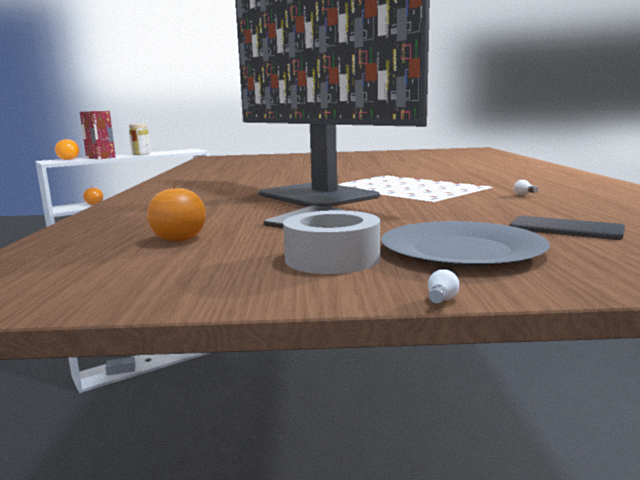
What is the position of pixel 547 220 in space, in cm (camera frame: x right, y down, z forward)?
(33.3, -2.9, 75.9)

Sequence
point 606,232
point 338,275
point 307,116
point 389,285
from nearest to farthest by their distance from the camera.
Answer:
point 389,285 → point 338,275 → point 606,232 → point 307,116

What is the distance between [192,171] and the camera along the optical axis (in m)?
1.523

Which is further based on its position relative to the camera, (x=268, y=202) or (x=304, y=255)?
(x=268, y=202)

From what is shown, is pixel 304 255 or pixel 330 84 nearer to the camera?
pixel 304 255

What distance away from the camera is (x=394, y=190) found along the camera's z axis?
3.601ft

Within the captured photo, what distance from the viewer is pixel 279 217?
833mm

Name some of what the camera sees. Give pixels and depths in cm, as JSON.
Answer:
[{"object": "plate", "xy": [465, 242], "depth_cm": 67.2}, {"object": "monitor", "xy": [332, 76], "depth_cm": 95.2}]

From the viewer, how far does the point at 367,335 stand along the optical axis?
46.3cm

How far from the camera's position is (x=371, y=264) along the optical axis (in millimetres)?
595

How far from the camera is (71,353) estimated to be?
46.2 cm

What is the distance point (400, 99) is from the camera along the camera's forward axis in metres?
0.830

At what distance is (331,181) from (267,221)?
270mm

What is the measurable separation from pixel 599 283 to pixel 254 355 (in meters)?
1.838

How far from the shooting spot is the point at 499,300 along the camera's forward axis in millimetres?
487

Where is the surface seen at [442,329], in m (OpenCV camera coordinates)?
(0.109, 0.080, 0.462)

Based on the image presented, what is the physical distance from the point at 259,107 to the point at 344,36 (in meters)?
0.322

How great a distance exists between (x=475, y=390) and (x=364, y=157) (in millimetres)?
940
